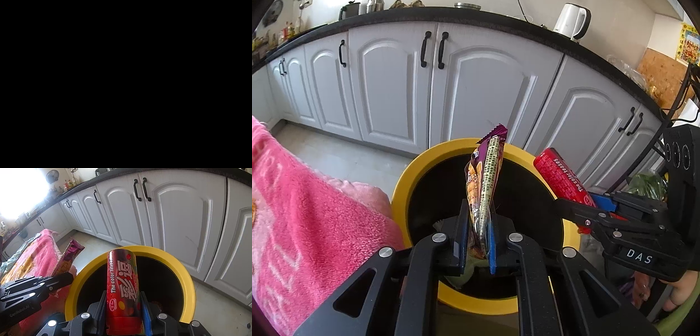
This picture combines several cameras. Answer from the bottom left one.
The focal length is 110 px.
how far away is the red cylindrical candy tube near x=122, y=289 from the camera in this shot Answer: 10.0 cm
What's the minimum gripper opening that fits around the red cylindrical candy tube near x=122, y=289? Answer: 3.1 cm
